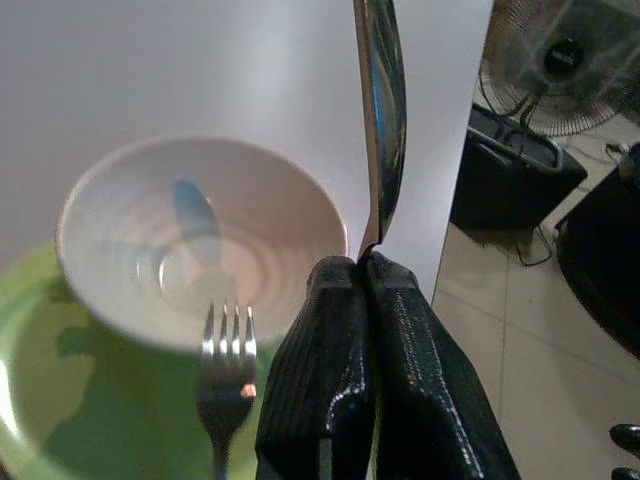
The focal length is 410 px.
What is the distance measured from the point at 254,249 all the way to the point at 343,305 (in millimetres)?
214

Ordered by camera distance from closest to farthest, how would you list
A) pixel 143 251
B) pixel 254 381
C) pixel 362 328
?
pixel 362 328 → pixel 254 381 → pixel 143 251

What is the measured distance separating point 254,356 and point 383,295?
14.0 centimetres

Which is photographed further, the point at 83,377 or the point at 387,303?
the point at 83,377

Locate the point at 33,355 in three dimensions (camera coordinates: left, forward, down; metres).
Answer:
(0.161, 0.223, 0.063)

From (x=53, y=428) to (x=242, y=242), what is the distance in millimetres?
147

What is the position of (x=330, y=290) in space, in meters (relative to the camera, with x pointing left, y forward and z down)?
(-0.002, 0.078, 0.009)

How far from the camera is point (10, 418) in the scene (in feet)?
0.67

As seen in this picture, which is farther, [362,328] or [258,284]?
[258,284]

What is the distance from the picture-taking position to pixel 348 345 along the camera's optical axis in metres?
0.06

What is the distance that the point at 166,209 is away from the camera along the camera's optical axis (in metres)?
0.26

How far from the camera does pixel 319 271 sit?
0.09m

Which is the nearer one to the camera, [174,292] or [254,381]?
[254,381]

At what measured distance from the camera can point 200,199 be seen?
0.28 metres

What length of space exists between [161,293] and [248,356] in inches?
3.13

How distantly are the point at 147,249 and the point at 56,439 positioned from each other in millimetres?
110

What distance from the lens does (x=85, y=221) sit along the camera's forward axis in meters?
0.22

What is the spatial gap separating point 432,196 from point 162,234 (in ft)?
0.89

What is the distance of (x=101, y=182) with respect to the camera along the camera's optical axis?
23.2 centimetres

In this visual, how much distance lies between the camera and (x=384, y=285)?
3.08 inches

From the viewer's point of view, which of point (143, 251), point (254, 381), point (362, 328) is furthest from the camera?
point (143, 251)

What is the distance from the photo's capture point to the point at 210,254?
275mm

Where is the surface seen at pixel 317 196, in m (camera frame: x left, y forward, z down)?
(0.003, 0.269, -0.031)
